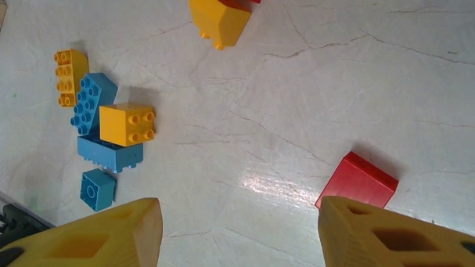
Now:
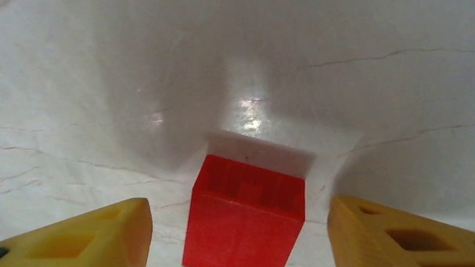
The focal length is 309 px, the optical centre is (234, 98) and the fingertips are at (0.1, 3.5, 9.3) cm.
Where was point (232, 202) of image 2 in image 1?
[360, 170]
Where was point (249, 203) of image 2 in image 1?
[369, 174]
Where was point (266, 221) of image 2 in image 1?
[374, 186]
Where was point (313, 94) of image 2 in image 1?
[416, 135]
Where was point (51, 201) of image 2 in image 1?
[247, 154]
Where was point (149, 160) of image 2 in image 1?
[317, 146]
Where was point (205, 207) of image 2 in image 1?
[344, 169]
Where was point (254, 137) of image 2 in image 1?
[379, 148]
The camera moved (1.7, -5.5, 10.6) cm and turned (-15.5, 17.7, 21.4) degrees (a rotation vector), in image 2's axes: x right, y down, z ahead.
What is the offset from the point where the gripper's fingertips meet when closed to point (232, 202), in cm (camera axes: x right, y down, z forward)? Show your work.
In image 1: (360, 170)
Lens distortion: small
Corrected for the turn = (360, 170) rotated by (15.5, -17.7, -21.4) degrees = (260, 55)
Parallax in y = 55 − 202 = -147 px
Pixels from centre = 55 − 98 = -43 px
Depth = (focal length × move down − pixels from centre × move ahead) / parallax = (309 × (-5.5) − (-43) × 10.6) / (-147) = (-1699.5 − (-455.8)) / (-147) = -1243.7 / (-147) = 8.5 cm
Right of the camera = (x − centre x) × depth / focal length = (232 − 234) × 8.5 / 309 = -0.1 cm
Down from the camera = (y − centre y) × depth / focal length = (202 − 98) × 8.5 / 309 = 2.9 cm
Offset = (right, down, depth) − fingertips = (-0.1, 2.9, 8.5) − (0.1, 3.5, 9.3) = (-0.2, -0.6, -0.8) cm
Between the fingers? yes
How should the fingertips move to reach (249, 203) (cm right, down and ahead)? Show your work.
In image 1: (369, 174)
Lens distortion: small
Corrected for the turn = (369, 174) rotated by (15.5, -17.7, -21.4) degrees = (268, 55)
Parallax in y = 55 − 203 = -148 px
Pixels from centre = 55 − 98 = -43 px
Depth = (focal length × move down − pixels from centre × move ahead) / parallax = (309 × (-5.5) − (-43) × 10.6) / (-148) = (-1699.5 − (-455.8)) / (-148) = -1243.7 / (-148) = 8.4 cm
Right of the camera = (x − centre x) × depth / focal length = (249 − 234) × 8.4 / 309 = 0.4 cm
Down from the camera = (y − centre y) × depth / focal length = (203 − 98) × 8.4 / 309 = 2.9 cm
Offset = (right, down, depth) − fingertips = (0.4, 2.9, 8.4) − (0.1, 3.5, 9.3) = (0.3, -0.6, -0.9) cm
Between the fingers? yes
